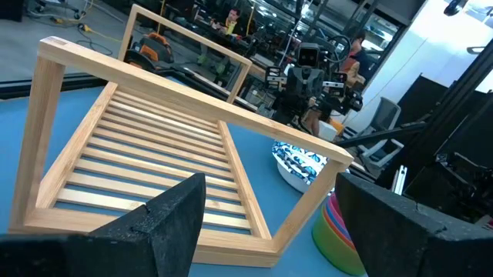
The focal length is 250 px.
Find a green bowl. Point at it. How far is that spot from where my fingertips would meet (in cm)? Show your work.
Where the fingertips would meet: pixel (272, 184), depth: about 11.0 cm
Green bowl: pixel (337, 252), depth: about 36.1 cm
Ahead = object depth - fingertip depth = 36.1 - 11.0 = 25.1 cm
Right of the fingertips: about 11.9 cm
Down from the fingertips: about 14.4 cm
Total distance = sqrt(ahead^2 + right^2 + down^2) = sqrt(25.1^2 + 11.9^2 + 14.4^2) = 31.3 cm
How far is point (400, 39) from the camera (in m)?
4.423
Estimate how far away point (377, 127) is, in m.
3.155
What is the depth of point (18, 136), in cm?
28.4
